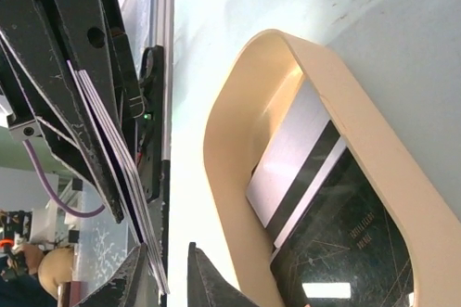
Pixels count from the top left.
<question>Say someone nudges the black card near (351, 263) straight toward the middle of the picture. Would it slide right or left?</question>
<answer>left</answer>
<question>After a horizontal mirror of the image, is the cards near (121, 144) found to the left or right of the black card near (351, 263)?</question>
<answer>right</answer>
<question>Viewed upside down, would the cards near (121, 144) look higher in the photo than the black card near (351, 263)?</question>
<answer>no</answer>
